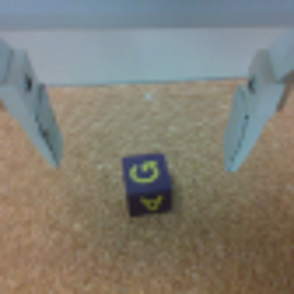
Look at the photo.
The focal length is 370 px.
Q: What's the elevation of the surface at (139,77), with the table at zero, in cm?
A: About 0.0cm.
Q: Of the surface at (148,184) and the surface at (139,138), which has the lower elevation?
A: The surface at (139,138).
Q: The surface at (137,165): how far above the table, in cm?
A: About 3.6cm.
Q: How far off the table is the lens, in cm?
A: About 26.8cm.
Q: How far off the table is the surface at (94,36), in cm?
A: About 3.4cm.
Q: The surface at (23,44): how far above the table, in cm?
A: About 2.5cm.
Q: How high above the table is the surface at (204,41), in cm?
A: About 2.7cm.
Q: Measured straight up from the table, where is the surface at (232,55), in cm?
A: About 1.6cm.
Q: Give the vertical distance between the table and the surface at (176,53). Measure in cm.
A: About 1.9cm.
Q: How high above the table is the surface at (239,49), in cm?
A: About 2.0cm.
